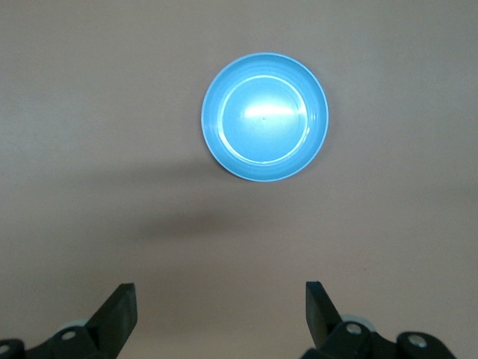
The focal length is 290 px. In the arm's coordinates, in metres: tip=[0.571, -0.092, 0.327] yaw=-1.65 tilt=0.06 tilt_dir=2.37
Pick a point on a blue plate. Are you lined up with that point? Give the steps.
Blue plate: pixel (265, 117)
Where the gripper would land: (239, 185)
Gap right in the picture ~ 0.044 m
Gap up in the picture ~ 0.112 m
Picture right, in the arm's axes = (cos(yaw), sin(yaw)) = (cos(-1.65), sin(-1.65)) = (-0.079, -0.997)
Picture up, in the arm's axes = (-sin(yaw), cos(yaw)) = (0.997, -0.079)
Move = gap right * picture right + gap up * picture up = 0.044 * (-0.079, -0.997) + 0.112 * (0.997, -0.079) = (0.108, -0.053) m
New position = tip + move = (0.571, -0.092) + (0.108, -0.053) = (0.679, -0.145) m
Length of the move = sqrt(0.108**2 + (-0.053)**2) = 0.120 m
Lined up (within 0.02 m)? 0.120 >= 0.02, so no
